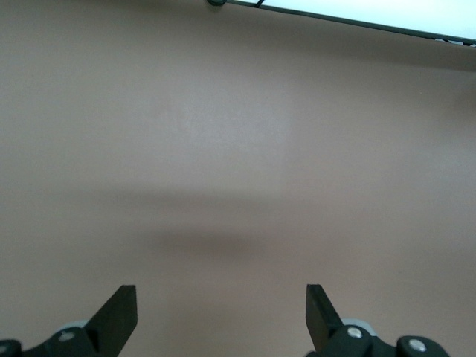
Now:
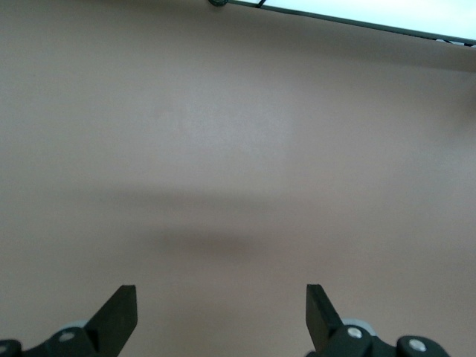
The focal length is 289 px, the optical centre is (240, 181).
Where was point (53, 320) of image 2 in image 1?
[52, 320]
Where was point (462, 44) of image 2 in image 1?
[461, 43]
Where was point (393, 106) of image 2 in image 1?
[392, 106]
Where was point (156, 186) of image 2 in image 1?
[155, 186]
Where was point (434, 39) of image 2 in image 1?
[433, 38]
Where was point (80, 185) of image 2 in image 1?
[80, 186]
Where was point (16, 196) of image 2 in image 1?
[16, 197]
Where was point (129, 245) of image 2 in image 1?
[128, 246]
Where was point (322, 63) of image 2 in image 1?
[321, 63]
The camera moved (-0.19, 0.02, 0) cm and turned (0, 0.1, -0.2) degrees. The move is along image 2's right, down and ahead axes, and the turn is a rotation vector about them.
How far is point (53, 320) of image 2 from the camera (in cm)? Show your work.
In image 1: (52, 320)
Lens distortion: small
Corrected for the turn = (52, 320) rotated by (0, -0.1, 0.2) degrees = (51, 319)
Parallax in x = 51 − 53 = -2 px, too small to triangulate
Depth by eye ≈ 52.0 cm
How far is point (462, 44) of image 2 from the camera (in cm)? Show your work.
In image 1: (461, 43)
Lens distortion: small
Corrected for the turn = (461, 43) rotated by (0, -0.1, 0.2) degrees = (461, 44)
Parallax in x = 461 − 462 = -1 px, too small to triangulate
Depth by eye ≈ 54.7 cm
